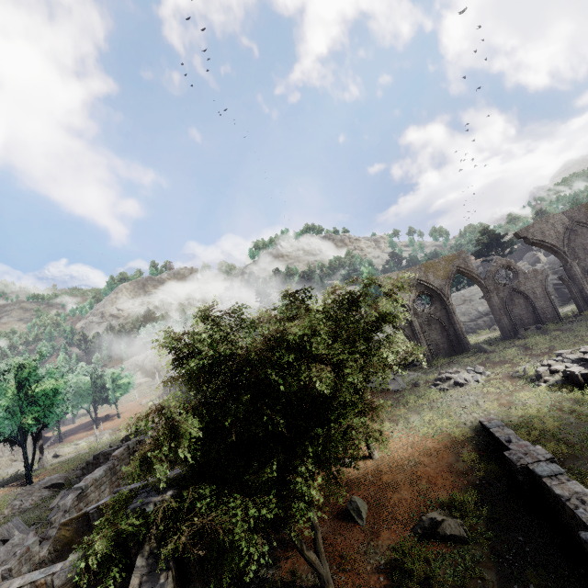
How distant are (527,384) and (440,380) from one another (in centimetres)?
546

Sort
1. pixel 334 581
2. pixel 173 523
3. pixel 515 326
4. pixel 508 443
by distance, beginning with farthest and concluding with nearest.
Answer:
pixel 515 326 > pixel 508 443 > pixel 334 581 > pixel 173 523

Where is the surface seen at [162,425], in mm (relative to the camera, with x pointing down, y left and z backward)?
(3220, 3220, -7180)

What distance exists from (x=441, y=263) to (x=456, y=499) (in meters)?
23.9

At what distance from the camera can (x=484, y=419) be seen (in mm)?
15867

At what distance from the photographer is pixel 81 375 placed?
54.4 metres

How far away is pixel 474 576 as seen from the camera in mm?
8836

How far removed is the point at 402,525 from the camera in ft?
37.4

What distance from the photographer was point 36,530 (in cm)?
1780

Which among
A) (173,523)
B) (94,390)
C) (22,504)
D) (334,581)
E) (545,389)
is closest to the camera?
(173,523)

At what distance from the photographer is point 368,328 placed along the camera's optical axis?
10.5 meters

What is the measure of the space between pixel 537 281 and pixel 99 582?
36626 millimetres

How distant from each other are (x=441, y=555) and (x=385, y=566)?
1904 mm

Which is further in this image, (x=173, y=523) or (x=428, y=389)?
(x=428, y=389)

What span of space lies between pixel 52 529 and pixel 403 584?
1705 centimetres

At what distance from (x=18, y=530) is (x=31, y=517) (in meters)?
2.13

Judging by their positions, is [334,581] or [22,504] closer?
[334,581]

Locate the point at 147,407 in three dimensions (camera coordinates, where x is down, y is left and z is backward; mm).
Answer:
(22179, 28645, -57469)

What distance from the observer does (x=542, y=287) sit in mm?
28547

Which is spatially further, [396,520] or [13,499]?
[13,499]

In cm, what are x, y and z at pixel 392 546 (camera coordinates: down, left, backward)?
(913, -358, -1065)

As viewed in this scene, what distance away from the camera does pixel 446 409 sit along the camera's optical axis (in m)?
18.9

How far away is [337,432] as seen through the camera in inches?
334
